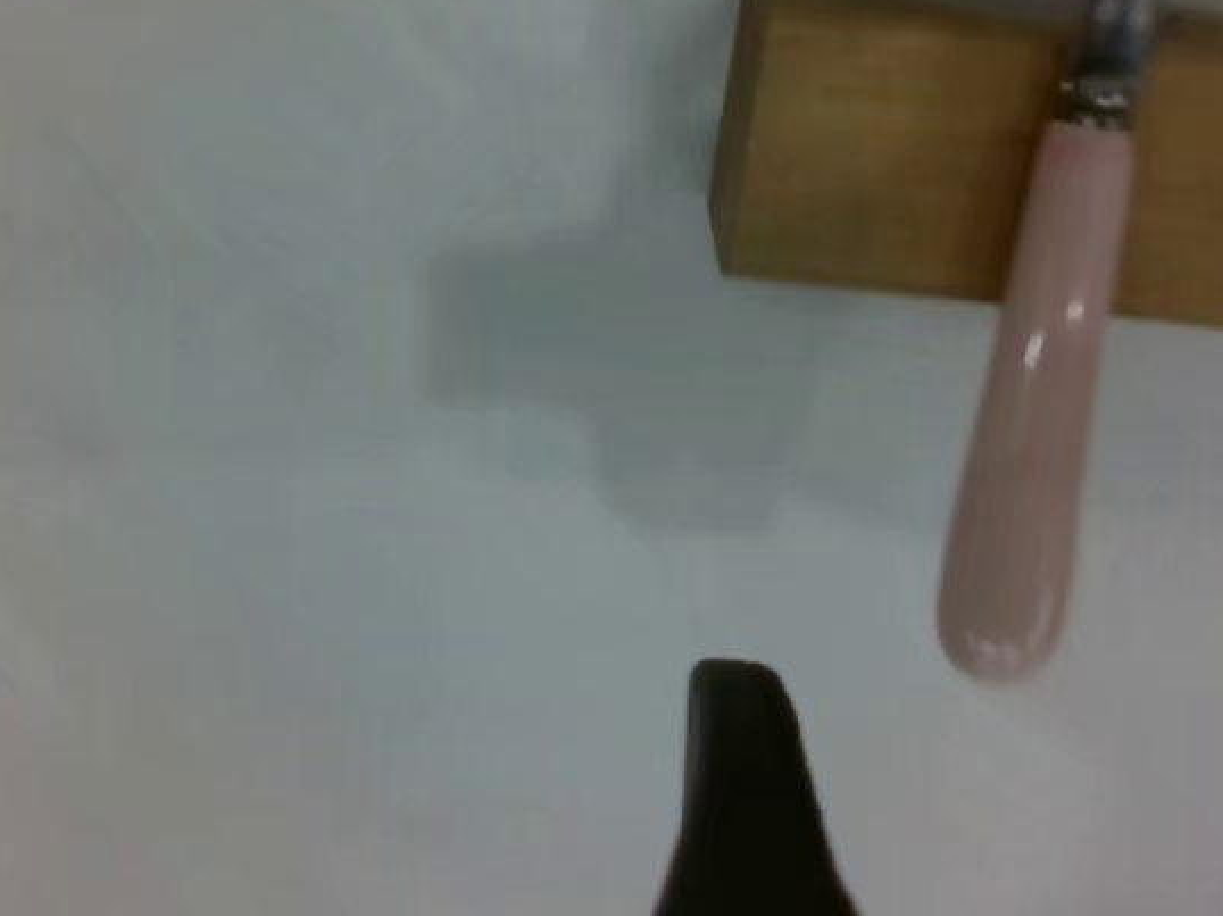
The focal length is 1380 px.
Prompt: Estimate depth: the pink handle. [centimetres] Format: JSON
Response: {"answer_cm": 15}

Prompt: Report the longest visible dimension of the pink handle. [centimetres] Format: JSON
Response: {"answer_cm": 6}

